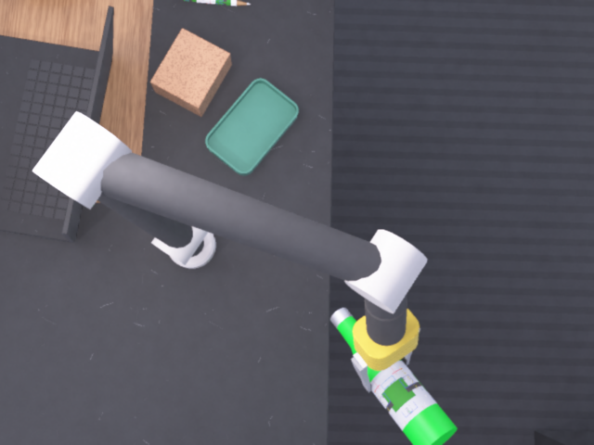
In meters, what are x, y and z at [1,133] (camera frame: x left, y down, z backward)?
(0.498, -0.149, -1.125)

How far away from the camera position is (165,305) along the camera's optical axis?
111.3cm

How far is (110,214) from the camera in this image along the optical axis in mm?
1128

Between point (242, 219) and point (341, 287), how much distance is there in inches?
50.14

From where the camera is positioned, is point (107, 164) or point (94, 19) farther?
point (94, 19)

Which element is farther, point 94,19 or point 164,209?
point 94,19

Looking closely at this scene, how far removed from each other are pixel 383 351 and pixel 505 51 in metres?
1.44

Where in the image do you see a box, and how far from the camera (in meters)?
[191,72], 1.109 meters

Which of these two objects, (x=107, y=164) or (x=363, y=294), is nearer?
(x=107, y=164)

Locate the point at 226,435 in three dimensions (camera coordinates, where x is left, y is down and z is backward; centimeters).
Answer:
(11.4, 34.6, -109.1)

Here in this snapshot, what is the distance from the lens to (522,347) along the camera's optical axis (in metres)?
1.87

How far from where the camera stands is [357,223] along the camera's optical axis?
6.228 ft

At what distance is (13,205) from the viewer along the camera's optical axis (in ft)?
3.64

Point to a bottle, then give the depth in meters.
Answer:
(402, 395), 0.915 meters

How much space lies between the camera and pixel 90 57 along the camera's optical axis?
1148 millimetres

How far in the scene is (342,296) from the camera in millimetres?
1871

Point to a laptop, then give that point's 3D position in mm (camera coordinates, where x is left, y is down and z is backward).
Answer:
(20, 131), at (466, -154, -1126)

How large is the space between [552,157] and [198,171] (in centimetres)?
121.1

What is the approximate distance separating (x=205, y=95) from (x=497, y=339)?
1.17 metres

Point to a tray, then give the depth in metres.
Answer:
(251, 126), 1.154 metres

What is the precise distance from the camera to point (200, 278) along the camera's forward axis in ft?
3.68
